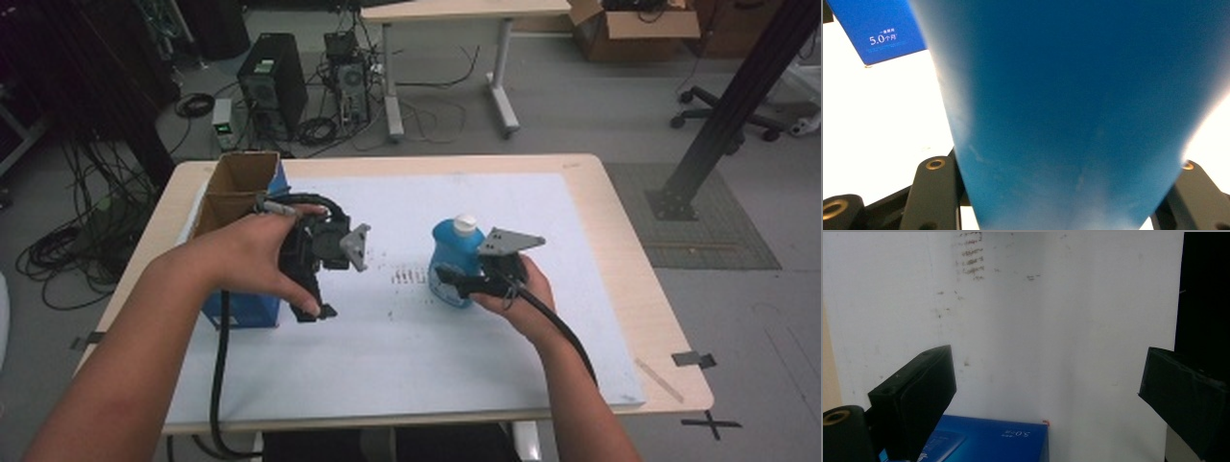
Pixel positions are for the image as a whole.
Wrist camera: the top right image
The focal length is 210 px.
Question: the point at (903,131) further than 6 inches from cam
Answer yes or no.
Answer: Yes.

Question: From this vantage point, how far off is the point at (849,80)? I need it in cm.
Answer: About 26.0 centimeters.

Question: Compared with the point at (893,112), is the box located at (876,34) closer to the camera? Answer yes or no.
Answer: No.

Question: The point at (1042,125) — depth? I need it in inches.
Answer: About 1.8 inches.

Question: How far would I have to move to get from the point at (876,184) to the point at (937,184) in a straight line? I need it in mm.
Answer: About 128 millimeters.

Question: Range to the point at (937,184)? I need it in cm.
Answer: About 6.8 centimeters.

